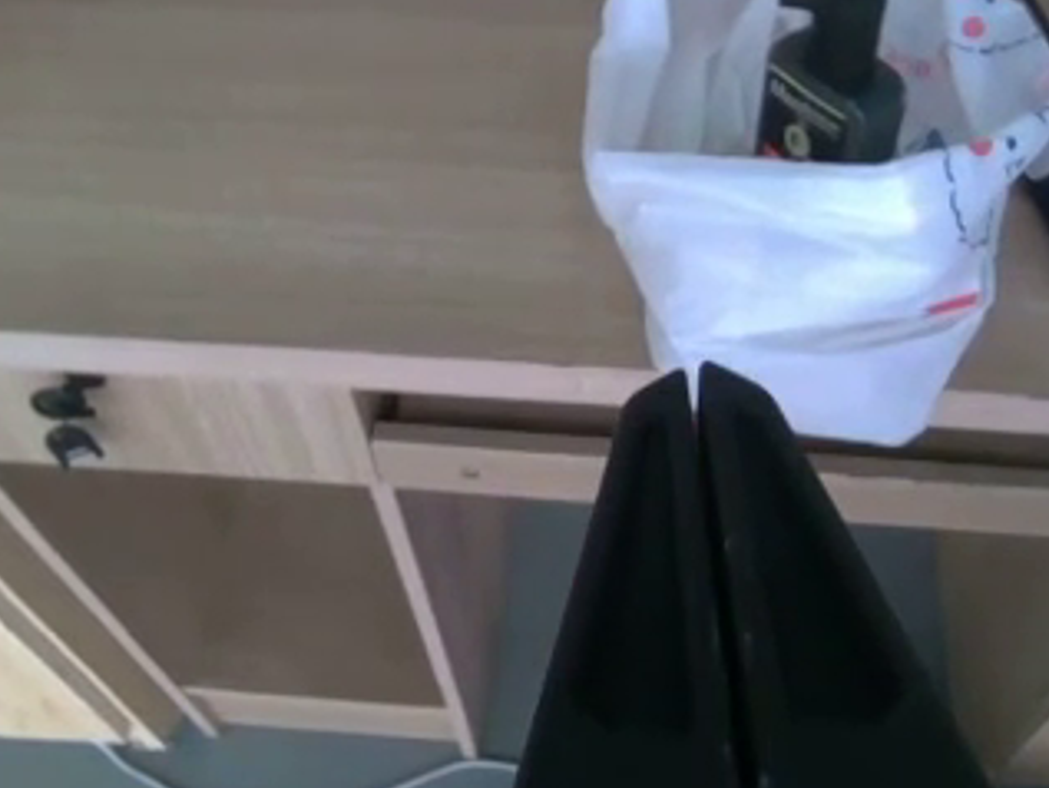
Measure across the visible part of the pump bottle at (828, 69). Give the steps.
Actual size ~ 5.5 cm
Endpoints: (769, 69), (895, 69)
Size in pixels = 895 - 769 = 126 px
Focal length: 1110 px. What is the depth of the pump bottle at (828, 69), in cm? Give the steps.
Depth = focal length * actual size / size in pixels = 1110 * 5.5 / 126 = 48.5 cm
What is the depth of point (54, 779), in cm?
112.2
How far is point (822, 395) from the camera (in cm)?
47.6
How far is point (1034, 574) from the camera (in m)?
0.911
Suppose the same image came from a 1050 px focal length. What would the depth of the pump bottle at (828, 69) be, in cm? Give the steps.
Depth = focal length * actual size / size in pixels = 1050 * 5.5 / 126 = 45.8 cm
